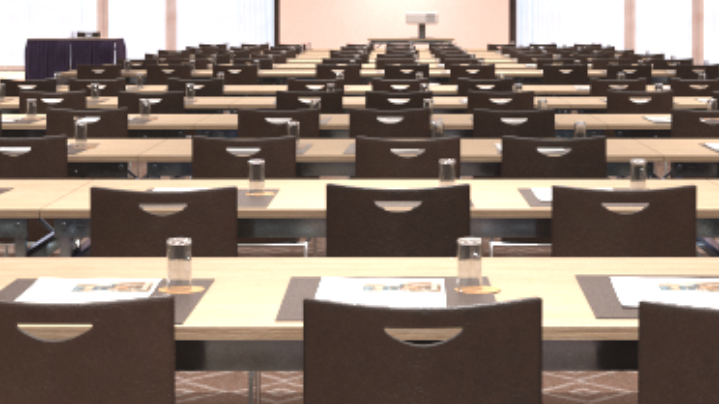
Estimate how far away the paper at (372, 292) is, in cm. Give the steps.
Opposite edges: (315, 291), (446, 294)
Actual size ≈ 28.9 cm
Size in pixels = sqrt((446 - 315)^2 + (294 - 291)^2) = 131 px
Focal length ≈ 1710 px
Distance = focal length * actual size / size in pixels = 1710 * 28.9 / 131 = 377.2 cm
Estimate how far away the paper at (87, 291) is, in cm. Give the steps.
Opposite edges: (24, 290), (156, 289)
Actual size ≈ 29.2 cm
Size in pixels = sqrt((156 - 24)^2 + (290 - 289)^2) = 132 px
Distance = focal length * actual size / size in pixels = 1710 * 29.2 / 132 = 378.3 cm
